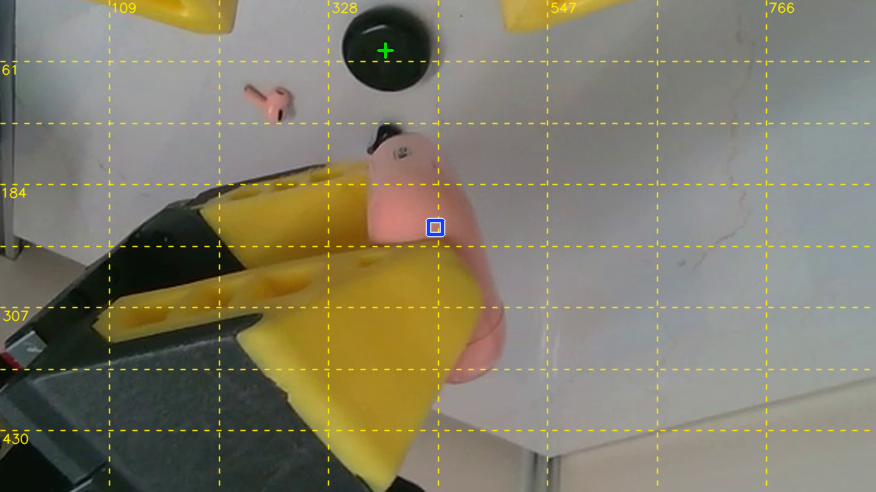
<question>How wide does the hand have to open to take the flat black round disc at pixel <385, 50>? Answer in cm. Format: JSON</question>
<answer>{"value_cm": 4.8}</answer>
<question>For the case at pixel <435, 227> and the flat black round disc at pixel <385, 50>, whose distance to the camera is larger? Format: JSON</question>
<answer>{"value": "flat black round disc"}</answer>
